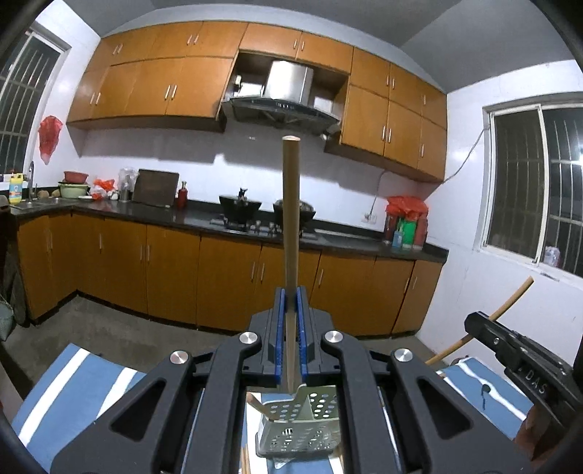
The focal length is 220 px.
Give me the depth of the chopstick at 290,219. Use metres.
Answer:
0.1 m
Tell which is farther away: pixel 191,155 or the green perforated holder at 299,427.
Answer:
Pixel 191,155
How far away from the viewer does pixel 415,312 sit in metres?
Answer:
1.7 m
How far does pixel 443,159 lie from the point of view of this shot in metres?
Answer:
1.7 m
